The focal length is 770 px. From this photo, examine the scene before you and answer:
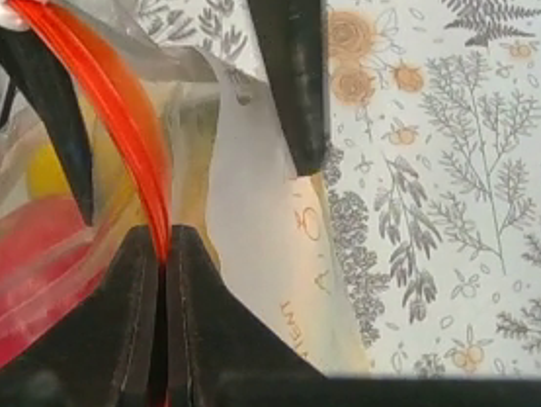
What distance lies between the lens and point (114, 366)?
8.1cm

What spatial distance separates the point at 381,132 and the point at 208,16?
150 millimetres

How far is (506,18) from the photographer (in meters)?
0.558

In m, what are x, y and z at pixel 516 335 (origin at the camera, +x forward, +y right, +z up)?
(0.470, 0.140, -0.075)

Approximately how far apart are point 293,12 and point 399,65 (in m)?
0.404

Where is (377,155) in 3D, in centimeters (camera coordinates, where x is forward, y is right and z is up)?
(51.1, 6.9, 3.2)

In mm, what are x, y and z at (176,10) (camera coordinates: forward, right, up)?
(552, -69, 141)

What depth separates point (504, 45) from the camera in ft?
1.801

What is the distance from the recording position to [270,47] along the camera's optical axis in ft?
0.538

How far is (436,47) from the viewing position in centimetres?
54.6

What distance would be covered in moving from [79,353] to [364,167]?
433 mm

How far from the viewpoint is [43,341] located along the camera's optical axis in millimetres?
88

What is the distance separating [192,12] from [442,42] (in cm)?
17.8

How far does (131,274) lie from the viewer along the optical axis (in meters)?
0.112

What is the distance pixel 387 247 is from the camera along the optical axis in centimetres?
48.7

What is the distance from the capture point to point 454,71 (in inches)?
21.21
